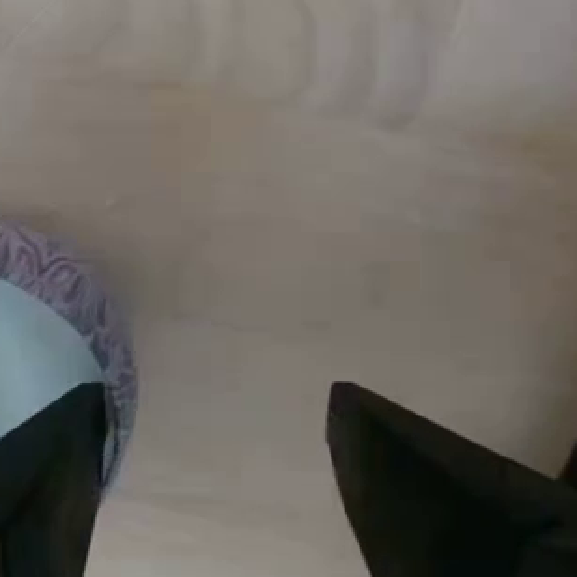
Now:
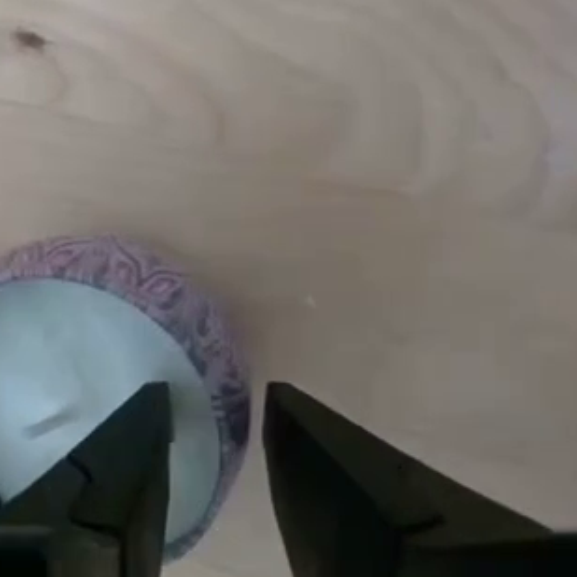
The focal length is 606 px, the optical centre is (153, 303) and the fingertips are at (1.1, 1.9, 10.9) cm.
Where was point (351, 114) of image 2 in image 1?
[132, 2]
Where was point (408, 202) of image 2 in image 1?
[193, 96]
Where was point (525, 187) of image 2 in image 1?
[295, 73]
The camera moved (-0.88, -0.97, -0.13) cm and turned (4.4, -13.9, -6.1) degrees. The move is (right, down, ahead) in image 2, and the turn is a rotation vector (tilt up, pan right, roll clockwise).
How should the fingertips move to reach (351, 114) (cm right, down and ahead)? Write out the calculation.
In image 1: (132, 2)
Lens distortion: small
Corrected for the turn = (132, 2) rotated by (-4.4, 13.9, 6.1) degrees = (309, 58)
Parallax in y = 58 - 114 = -56 px
Pixels from centre = 58 - 303 = -245 px
Depth = (focal length · move down - pixels from centre · move ahead) / parallax = (606 · (-0.97) - (-245) · (-0.13)) / (-56) = (-587.82 - 31.85) / (-56) = -619.67 / (-56) = 11.1 cm
Right of the camera = (x - centre x) · depth / focal length = (351 - 153) · 11.1 / 606 = 3.6 cm
Down from the camera = (y - centre y) · depth / focal length = (114 - 303) · 11.1 / 606 = -3.5 cm
From the fingertips = (right, down, depth) - fingertips = (3.6, -3.5, 11.1) - (1.1, 1.9, 10.9) = (2.5, -5.4, 0.2) cm
If I closed now, would that point be between the fingertips? no
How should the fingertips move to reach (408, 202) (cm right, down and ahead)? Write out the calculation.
In image 1: (193, 96)
Lens distortion: small
Corrected for the turn = (193, 96) rotated by (-4.4, 13.9, 6.1) degrees = (364, 151)
Parallax in y = 151 - 202 = -51 px
Pixels from centre = 151 - 303 = -152 px
Depth = (focal length · move down - pixels from centre · move ahead) / parallax = (606 · (-0.97) - (-152) · (-0.13)) / (-51) = (-587.82 - 19.76) / (-51) = -607.58 / (-51) = 11.9 cm
Right of the camera = (x - centre x) · depth / focal length = (408 - 153) · 11.9 / 606 = 5.0 cm
Down from the camera = (y - centre y) · depth / focal length = (202 - 303) · 11.9 / 606 = -2.0 cm
From the fingertips = (right, down, depth) - fingertips = (5.0, -2.0, 11.9) - (1.1, 1.9, 10.9) = (3.9, -3.9, 1.0) cm
If I closed now, would that point be between the fingertips? no
